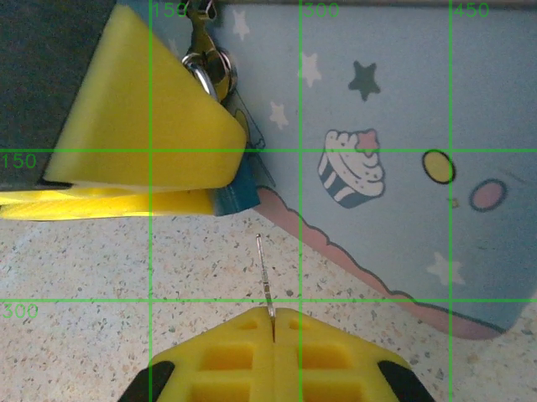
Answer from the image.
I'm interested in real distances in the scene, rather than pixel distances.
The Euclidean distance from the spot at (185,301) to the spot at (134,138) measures 14.8 cm.
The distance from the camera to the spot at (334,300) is 15.8 cm.
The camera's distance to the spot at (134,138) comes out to 6.1 cm.
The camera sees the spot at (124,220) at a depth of 25.0 cm.
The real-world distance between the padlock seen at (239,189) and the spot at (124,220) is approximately 19.6 cm.
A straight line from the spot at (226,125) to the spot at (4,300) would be 28.0 cm long.
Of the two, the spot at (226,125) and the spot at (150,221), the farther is the spot at (150,221).
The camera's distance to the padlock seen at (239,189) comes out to 8.4 cm.
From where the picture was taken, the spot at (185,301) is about 19.0 cm away.
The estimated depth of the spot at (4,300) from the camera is 25.3 cm.
